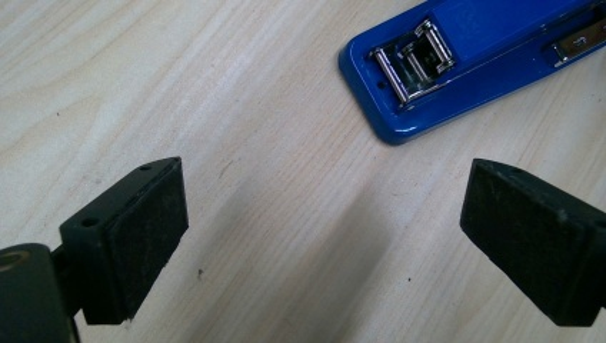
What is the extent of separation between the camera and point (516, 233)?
7.5cm

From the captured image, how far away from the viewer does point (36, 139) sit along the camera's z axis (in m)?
0.120

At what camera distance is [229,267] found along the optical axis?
118 millimetres

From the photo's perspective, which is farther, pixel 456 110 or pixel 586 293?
pixel 456 110

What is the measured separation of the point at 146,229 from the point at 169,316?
0.193 ft

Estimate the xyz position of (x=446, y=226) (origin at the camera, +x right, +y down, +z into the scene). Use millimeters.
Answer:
(61, 23, 131)

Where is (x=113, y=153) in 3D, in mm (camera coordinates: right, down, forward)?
(-75, -7, 122)

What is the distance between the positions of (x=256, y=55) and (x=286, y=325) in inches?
4.40

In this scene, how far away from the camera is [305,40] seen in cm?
13.9

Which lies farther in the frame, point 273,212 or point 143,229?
point 273,212

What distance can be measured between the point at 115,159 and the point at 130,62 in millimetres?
42

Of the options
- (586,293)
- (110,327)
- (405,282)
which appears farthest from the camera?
(405,282)

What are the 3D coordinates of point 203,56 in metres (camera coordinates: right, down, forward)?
(-0.043, -0.050, 0.133)

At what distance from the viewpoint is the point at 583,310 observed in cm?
6.4

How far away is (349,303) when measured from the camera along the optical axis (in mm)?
121

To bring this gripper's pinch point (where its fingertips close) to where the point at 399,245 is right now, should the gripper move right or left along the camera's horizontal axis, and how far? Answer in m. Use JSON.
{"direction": "right", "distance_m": 0.030}

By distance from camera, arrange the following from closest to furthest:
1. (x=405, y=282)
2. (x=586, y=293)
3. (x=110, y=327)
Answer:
(x=586, y=293) → (x=110, y=327) → (x=405, y=282)

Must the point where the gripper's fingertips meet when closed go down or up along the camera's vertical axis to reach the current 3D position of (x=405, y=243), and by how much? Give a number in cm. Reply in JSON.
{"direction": "down", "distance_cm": 2.8}

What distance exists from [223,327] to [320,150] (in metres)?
0.078

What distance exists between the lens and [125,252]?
0.210 feet

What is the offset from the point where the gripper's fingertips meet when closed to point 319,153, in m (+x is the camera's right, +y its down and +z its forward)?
(-0.003, -0.010, 0.019)

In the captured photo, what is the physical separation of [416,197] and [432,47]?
6.1 cm

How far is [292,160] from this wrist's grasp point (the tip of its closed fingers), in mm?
23

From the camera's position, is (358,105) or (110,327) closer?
(110,327)

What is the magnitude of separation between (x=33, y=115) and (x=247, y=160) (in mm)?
86

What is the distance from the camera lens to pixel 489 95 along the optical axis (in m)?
0.133

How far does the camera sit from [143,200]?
2.77 inches
